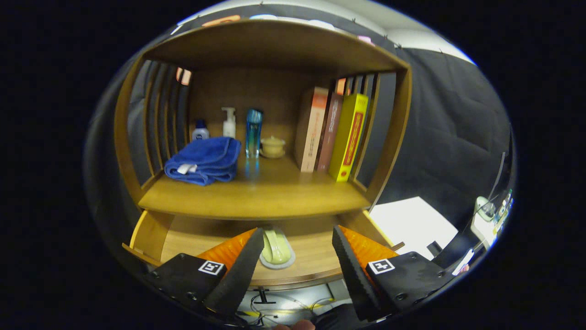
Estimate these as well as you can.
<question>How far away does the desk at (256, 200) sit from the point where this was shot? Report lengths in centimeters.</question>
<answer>Approximately 28.8cm</answer>
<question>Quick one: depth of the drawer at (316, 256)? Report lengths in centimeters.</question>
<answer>Approximately 29.8cm</answer>
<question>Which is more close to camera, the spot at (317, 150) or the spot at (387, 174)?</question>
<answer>The spot at (387, 174)</answer>
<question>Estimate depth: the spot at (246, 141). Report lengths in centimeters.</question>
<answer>Approximately 48.9cm</answer>
